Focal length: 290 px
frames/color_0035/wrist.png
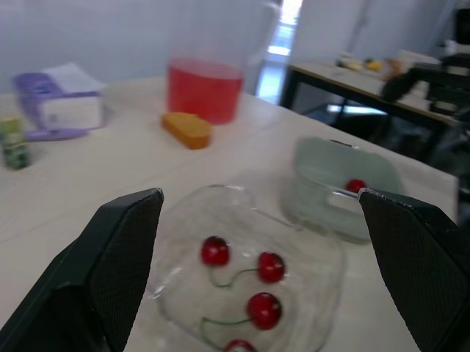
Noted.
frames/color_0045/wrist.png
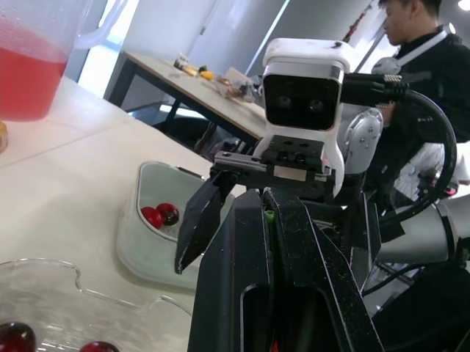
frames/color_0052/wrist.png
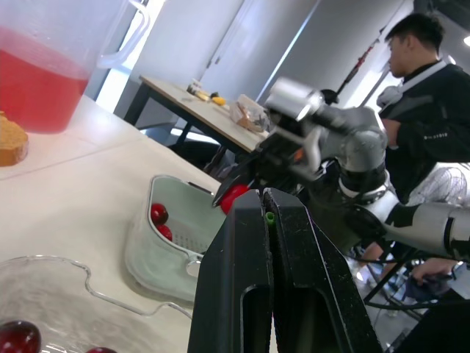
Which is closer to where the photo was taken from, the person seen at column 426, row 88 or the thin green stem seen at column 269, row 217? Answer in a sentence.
The thin green stem is nearer.
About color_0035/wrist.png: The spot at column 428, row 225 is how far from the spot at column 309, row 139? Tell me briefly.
Somewhere around 402 mm.
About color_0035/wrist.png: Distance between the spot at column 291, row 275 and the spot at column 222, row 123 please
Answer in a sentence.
My estimate is 395 mm.
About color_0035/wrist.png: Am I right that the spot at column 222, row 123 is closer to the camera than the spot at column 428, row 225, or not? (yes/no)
No
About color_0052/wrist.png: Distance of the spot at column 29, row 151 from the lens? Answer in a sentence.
That's 402 mm.
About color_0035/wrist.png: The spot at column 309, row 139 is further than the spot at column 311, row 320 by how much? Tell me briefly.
Estimated 181 mm.
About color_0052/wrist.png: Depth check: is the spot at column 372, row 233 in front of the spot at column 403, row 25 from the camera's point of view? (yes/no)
Yes
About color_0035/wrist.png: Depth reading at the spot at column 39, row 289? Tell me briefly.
About 56 mm from the camera.
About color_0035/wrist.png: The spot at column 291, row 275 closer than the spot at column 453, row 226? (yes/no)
No
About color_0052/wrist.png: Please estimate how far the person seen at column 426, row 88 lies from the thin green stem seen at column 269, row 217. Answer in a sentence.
It's about 1124 mm.
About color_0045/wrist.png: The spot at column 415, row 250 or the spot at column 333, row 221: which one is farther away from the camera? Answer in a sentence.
I think the spot at column 415, row 250.
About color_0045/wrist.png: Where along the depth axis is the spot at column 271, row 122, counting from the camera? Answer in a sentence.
It's about 179 mm away.
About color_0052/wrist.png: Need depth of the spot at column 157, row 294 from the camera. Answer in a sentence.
It's roughly 303 mm from the lens.
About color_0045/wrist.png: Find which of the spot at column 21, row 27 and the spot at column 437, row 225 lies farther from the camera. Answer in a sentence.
The spot at column 21, row 27, it's more distant.
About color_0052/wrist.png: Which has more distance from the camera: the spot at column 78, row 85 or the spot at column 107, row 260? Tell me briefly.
Looks like the spot at column 78, row 85.
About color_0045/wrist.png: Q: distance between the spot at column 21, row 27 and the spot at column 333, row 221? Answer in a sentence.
It's about 455 mm.
